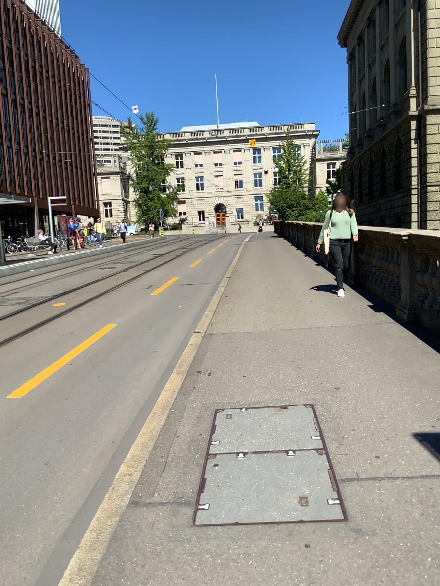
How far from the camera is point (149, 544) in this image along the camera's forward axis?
2.15 metres

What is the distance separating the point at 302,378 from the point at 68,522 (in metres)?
2.27

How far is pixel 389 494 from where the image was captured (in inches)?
93.3

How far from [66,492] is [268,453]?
1193mm

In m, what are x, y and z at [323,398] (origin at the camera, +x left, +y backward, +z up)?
(-0.77, -3.67, -0.81)

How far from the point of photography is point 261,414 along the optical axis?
3.45 meters

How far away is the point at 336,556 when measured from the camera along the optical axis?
78.1 inches

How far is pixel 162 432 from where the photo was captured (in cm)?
340

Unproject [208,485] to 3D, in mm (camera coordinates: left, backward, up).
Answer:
(66, -2602, -1036)

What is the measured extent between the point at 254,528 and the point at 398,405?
1678 millimetres

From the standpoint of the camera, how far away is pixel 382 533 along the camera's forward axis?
2100mm

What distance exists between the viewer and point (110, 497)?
259cm

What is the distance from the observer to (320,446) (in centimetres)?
291

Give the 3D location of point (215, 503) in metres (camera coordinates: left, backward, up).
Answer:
(0.03, -2.42, -1.05)

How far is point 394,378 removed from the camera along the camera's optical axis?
404 centimetres
